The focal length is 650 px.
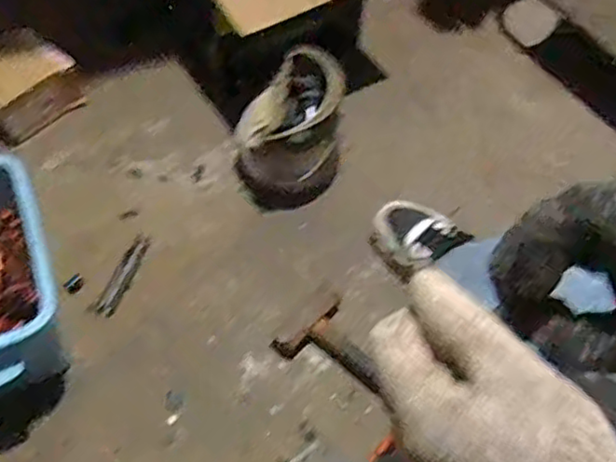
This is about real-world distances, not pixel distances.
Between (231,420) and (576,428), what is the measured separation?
59.9 cm

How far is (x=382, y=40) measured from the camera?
1089mm

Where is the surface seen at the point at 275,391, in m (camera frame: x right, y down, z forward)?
(-0.041, 0.202, 0.814)

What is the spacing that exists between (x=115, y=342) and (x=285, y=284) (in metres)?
0.24

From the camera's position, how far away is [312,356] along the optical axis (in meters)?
0.83

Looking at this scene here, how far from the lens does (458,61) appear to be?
1065mm

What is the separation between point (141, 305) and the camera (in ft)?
2.84

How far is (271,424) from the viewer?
0.79 m

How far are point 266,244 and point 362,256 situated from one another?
140mm

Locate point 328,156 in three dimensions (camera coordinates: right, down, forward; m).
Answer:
(0.029, -0.107, 0.932)

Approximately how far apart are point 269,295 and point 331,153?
22.3cm

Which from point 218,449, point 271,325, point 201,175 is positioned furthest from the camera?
point 201,175

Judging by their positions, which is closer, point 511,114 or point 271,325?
point 271,325

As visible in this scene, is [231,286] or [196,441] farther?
[231,286]

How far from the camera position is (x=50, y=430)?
0.78m

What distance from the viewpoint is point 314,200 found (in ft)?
3.13

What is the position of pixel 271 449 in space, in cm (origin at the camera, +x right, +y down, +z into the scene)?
(-4.4, 26.2, 77.8)

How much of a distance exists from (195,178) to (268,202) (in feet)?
0.40

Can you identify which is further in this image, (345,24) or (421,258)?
(345,24)

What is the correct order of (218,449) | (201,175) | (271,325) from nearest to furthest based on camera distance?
(218,449) → (271,325) → (201,175)

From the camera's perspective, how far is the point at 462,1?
44.77 inches

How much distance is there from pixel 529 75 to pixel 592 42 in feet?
0.47

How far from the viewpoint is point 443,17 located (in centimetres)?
117.6
